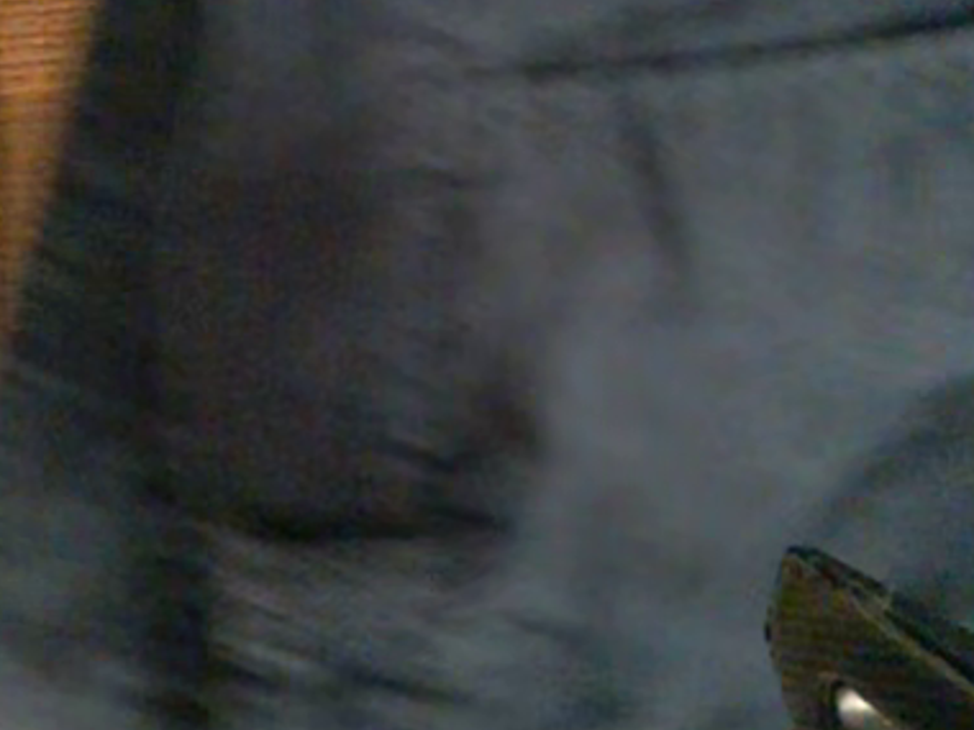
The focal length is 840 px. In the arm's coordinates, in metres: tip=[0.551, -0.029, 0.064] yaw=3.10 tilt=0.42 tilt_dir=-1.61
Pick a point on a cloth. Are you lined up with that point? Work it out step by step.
Cloth: pixel (613, 254)
Where the gripper would land: (371, 461)
Error right in the picture ≈ 0.046 m
Error up in the picture ≈ 0.041 m
Picture right, in the arm's axes = (cos(yaw), sin(yaw)) = (cos(3.10), sin(3.10)) = (-0.999, 0.042)
Picture up, in the arm's axes = (-sin(yaw), cos(yaw)) = (-0.042, -0.999)
Move = error right * picture right + error up * picture up = 0.046 * (-0.999, 0.042) + 0.041 * (-0.042, -0.999) = (-0.048, -0.039) m
Goal = tip + move = (0.551, -0.029) + (-0.048, -0.039) = (0.503, -0.068) m
Distance to move = sqrt((-0.048)^2 + (-0.039)^2) = 0.062 m
Lined up (within 0.02 m)? 0.062 >= 0.02, so no
